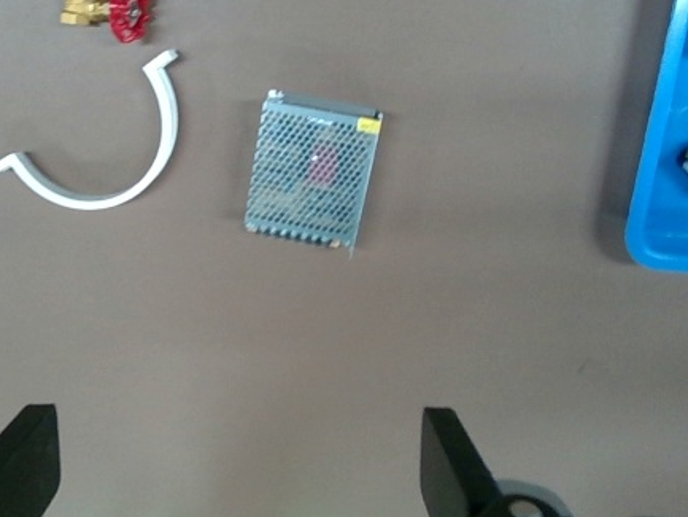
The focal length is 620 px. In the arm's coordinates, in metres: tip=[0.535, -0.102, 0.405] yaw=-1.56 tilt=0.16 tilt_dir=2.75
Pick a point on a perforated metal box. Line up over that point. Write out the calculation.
Perforated metal box: pixel (316, 143)
Going straight down, the gripper lands at: (293, 177)
Gap right in the picture ≈ 0.020 m
Gap up in the picture ≈ 0.030 m
Picture right, in the arm's axes = (cos(yaw), sin(yaw)) = (cos(-1.56), sin(-1.56)) = (0.011, -1.000)
Picture up, in the arm's axes = (-sin(yaw), cos(yaw)) = (1.000, 0.011)
Move = gap right * picture right + gap up * picture up = 0.020 * (0.011, -1.000) + 0.030 * (1.000, 0.011) = (0.030, -0.020) m
New position = tip + move = (0.535, -0.102) + (0.030, -0.020) = (0.565, -0.122) m
Length of the move = sqrt(0.030^2 + (-0.020)^2) = 0.036 m
Lined up already (within 0.02 m)? 0.036 >= 0.02, so no
